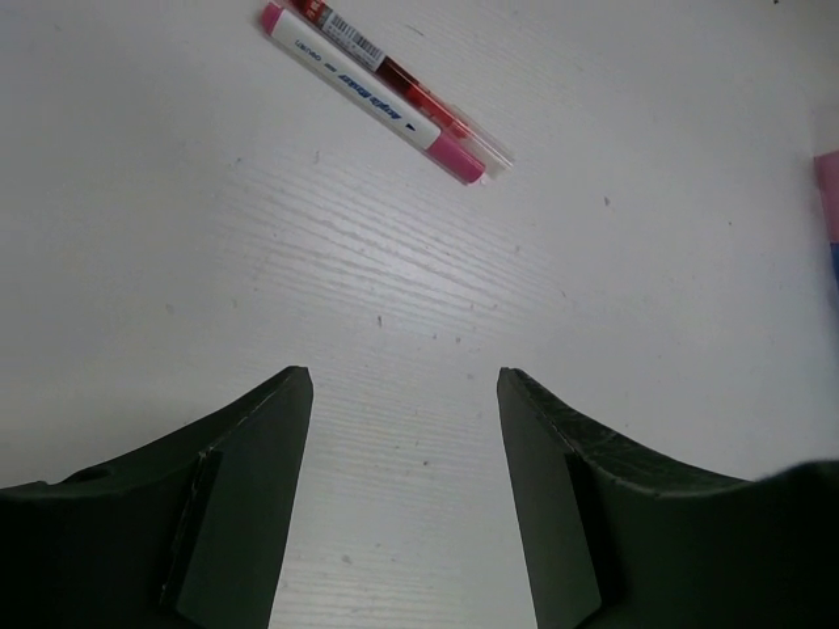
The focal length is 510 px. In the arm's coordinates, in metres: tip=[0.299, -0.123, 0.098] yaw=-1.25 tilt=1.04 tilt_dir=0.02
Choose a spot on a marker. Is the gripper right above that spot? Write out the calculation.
Marker: pixel (286, 29)
Where the gripper would land: (320, 373)
Offset right in the image ≈ -0.020 m
Offset up in the image ≈ 0.149 m
Image right, in the arm's axes = (cos(yaw), sin(yaw)) = (cos(-1.25), sin(-1.25)) = (0.315, -0.949)
Image up, in the arm's axes = (-sin(yaw), cos(yaw)) = (0.949, 0.315)
Move = offset right · image right + offset up · image up = -0.020 · (0.315, -0.949) + 0.149 · (0.949, 0.315) = (0.135, 0.066) m
Target = tip + move = (0.299, -0.123) + (0.135, 0.066) = (0.434, -0.057) m
Length of the move = √(0.135² + 0.066²) = 0.150 m
Lined up (within 0.02 m)? 0.150 ≥ 0.02, so no
